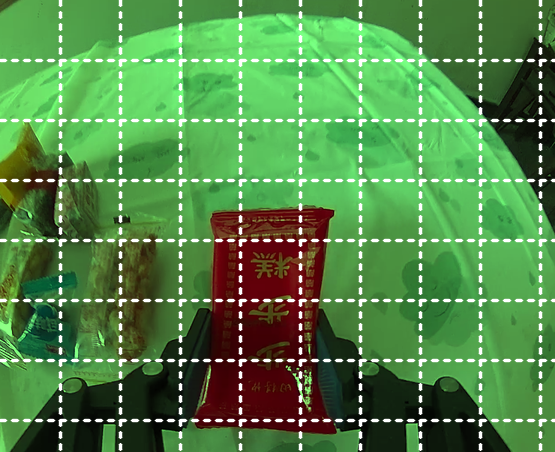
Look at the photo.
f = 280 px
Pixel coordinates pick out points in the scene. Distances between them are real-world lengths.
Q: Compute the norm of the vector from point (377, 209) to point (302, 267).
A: It comes to 100 mm.
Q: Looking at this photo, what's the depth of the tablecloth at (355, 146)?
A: The camera is 221 mm from the tablecloth at (355, 146).
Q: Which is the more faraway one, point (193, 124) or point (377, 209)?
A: The farther one is point (193, 124).
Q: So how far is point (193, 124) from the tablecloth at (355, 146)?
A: It comes to 140 mm.
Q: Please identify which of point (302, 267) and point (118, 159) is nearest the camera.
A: Point (302, 267) is closer to the camera.
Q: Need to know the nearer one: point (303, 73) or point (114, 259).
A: It's point (114, 259).
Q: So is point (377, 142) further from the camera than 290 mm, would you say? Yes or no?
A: No.
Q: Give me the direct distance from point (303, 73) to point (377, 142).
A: Approximately 126 mm.
